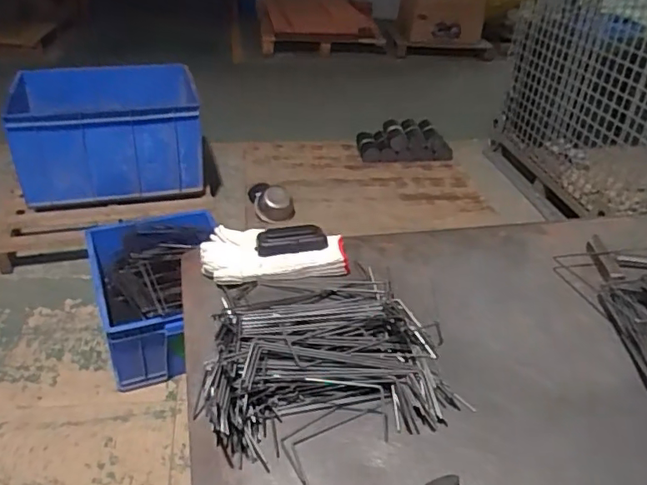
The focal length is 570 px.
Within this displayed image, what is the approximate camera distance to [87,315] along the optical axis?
1.81 meters

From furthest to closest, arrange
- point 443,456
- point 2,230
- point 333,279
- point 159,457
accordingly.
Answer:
1. point 2,230
2. point 159,457
3. point 333,279
4. point 443,456

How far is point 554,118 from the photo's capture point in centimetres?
248.5

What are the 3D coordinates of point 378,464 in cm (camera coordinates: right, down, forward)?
(5.5, 22.5, 57.8)

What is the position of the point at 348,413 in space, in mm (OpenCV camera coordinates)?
(27, 190, 631)

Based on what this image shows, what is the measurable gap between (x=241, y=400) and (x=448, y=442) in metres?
0.22

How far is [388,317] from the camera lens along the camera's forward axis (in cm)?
69.8

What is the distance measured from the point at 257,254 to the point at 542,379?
419mm

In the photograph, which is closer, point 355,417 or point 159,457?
point 355,417

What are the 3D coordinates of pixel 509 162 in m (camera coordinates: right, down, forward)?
(0.901, -0.388, 2.821)

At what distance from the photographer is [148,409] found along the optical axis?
4.889ft

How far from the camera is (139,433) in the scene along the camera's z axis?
1428 millimetres

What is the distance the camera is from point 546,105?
2.52 meters

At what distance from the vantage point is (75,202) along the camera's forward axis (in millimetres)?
2085

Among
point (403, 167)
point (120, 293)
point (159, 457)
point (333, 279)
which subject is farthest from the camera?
point (403, 167)

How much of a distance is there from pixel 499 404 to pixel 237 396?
297mm

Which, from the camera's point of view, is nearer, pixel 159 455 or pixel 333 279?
pixel 333 279

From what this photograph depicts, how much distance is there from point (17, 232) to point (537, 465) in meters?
1.97

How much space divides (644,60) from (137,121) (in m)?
1.72

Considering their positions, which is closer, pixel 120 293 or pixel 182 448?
pixel 182 448

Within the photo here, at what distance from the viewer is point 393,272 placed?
0.85 m

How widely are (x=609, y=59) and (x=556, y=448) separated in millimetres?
1877

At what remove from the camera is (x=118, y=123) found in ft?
6.65
